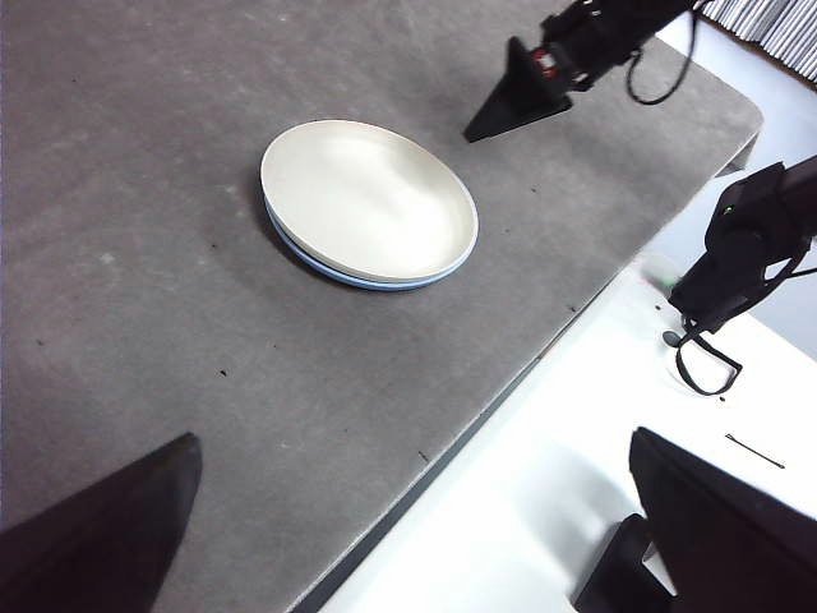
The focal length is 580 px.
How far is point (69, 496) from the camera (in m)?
0.355
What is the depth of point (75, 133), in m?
0.524
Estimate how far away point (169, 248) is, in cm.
47.6
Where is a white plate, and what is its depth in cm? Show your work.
Position in the image: (355, 192)
Opposite edges: (267, 152), (469, 253)
Size in the image = √((469 − 267)² + (253 − 152)²) = 226 px
True size ≈ 20.4 cm
Distance = focal length × true size ÷ size in the image = 580 × 20.4 ÷ 226 = 52.4 cm
